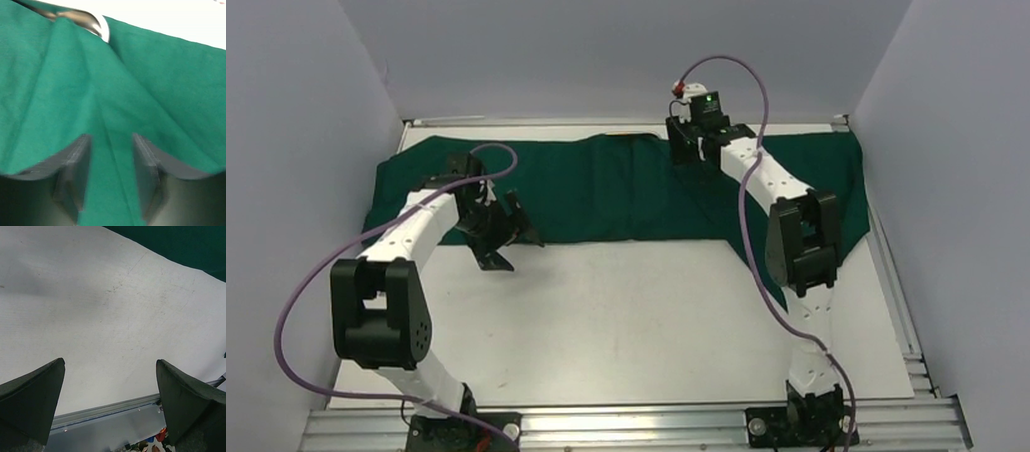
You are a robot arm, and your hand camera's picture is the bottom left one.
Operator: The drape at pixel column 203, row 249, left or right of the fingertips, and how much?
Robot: 9.3 centimetres right
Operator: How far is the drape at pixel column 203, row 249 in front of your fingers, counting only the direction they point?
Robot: 11.5 centimetres
